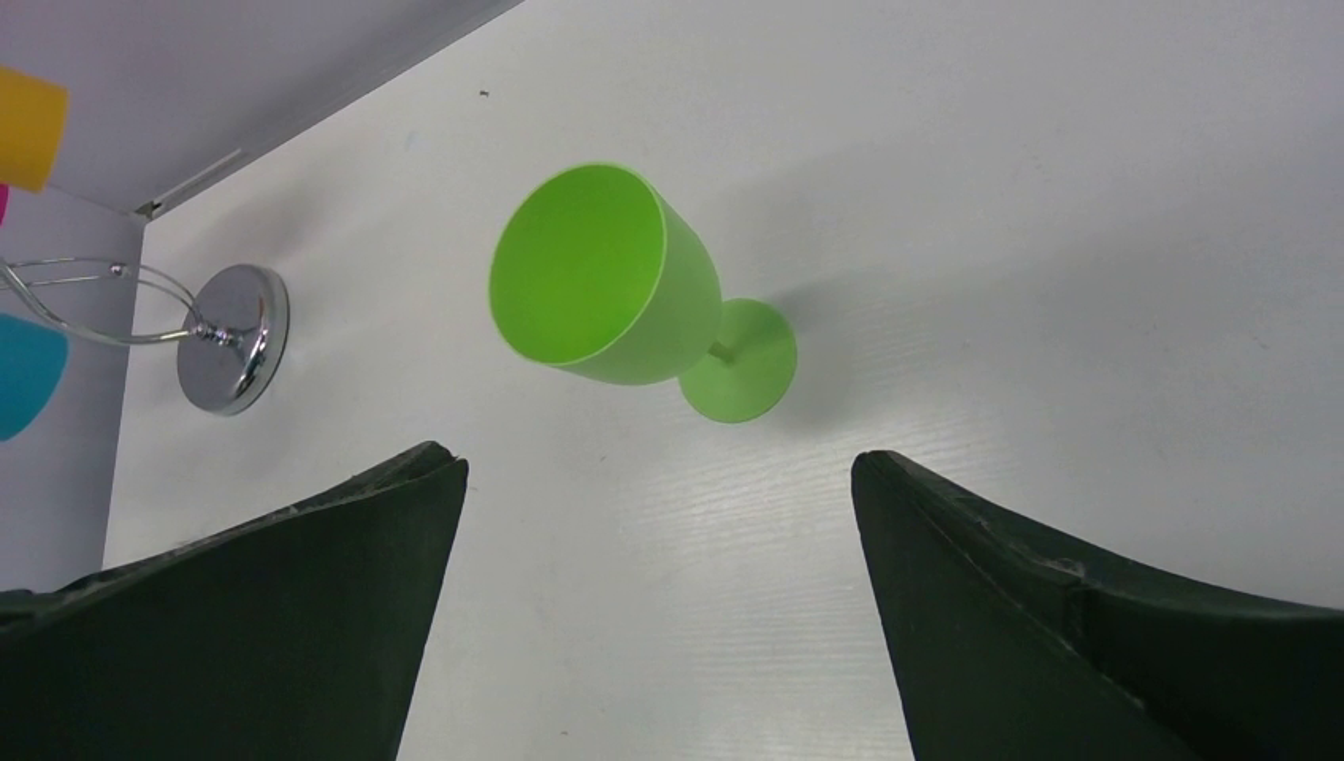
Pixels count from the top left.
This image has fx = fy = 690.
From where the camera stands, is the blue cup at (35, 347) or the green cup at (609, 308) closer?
green cup
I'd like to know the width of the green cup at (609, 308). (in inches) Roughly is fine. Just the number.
3
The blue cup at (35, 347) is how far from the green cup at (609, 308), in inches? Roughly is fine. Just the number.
16
